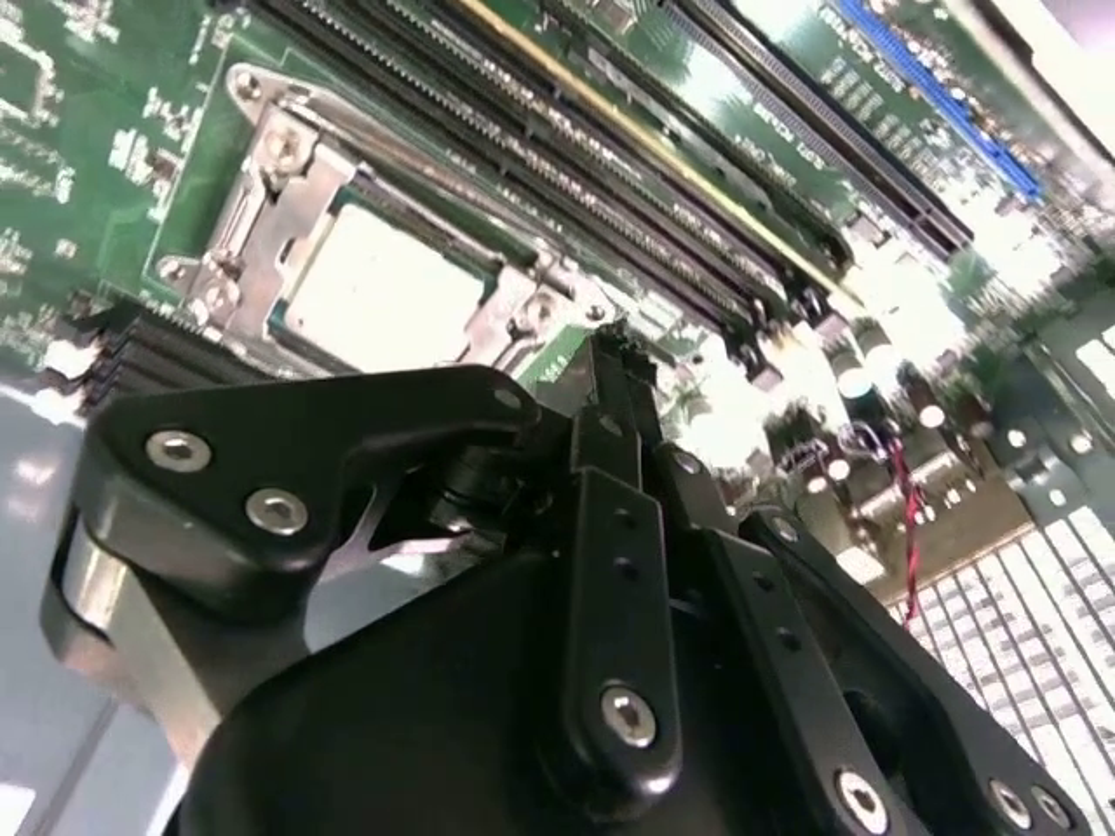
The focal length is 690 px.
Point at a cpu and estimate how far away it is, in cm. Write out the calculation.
Position in the image: (387, 288)
Edges: (312, 259), (460, 347)
Apparent size = √((460 − 312)² + (347 − 259)²) = 172 px
Actual size ≈ 4.2 cm
Distance from the camera = focal length × actual size / apparent size = 690 × 4.2 / 172 = 16.8 cm
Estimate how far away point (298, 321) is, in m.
0.177
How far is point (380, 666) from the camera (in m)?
0.065
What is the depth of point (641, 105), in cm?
14.4
